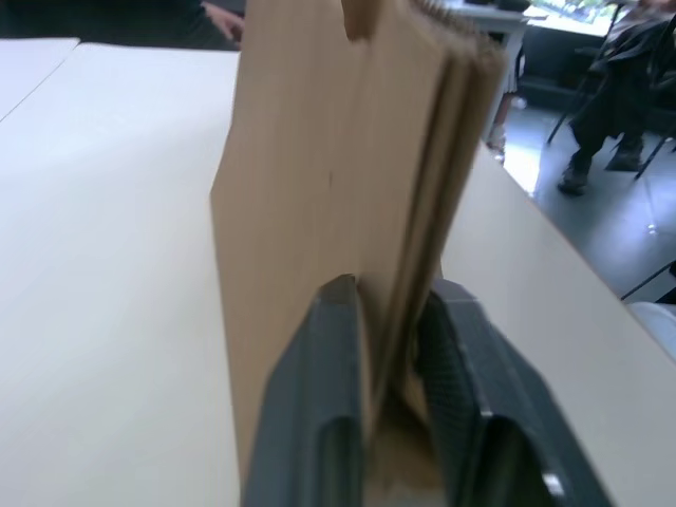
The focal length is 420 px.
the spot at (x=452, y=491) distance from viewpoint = 2.7 inches
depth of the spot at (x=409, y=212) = 2.7 inches
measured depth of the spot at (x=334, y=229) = 4.0 inches
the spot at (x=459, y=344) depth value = 2.6 inches
